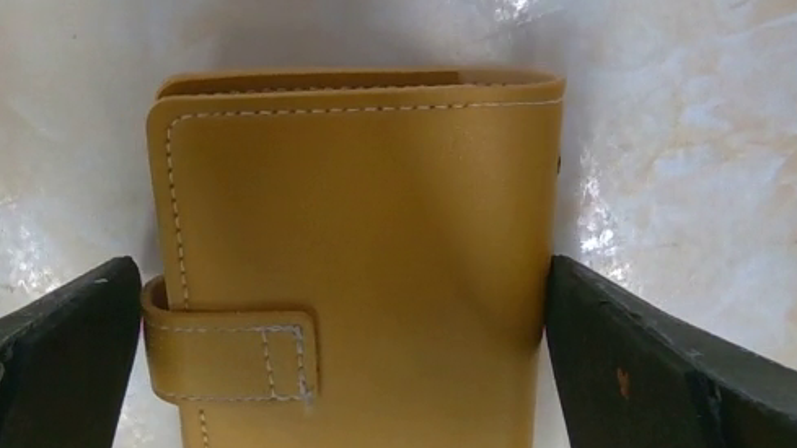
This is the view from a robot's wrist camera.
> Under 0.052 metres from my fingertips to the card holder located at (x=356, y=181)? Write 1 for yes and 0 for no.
1
